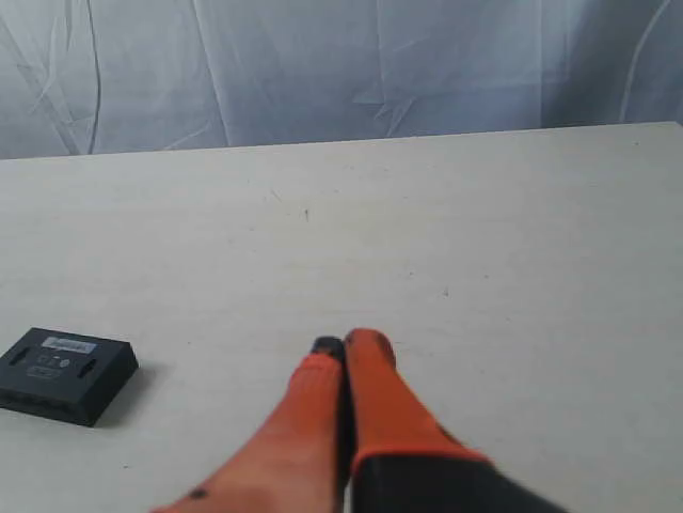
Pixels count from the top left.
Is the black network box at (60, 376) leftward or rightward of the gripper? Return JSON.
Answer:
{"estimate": "left"}
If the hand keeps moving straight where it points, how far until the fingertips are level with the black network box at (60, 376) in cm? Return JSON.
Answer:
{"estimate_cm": 18.0}
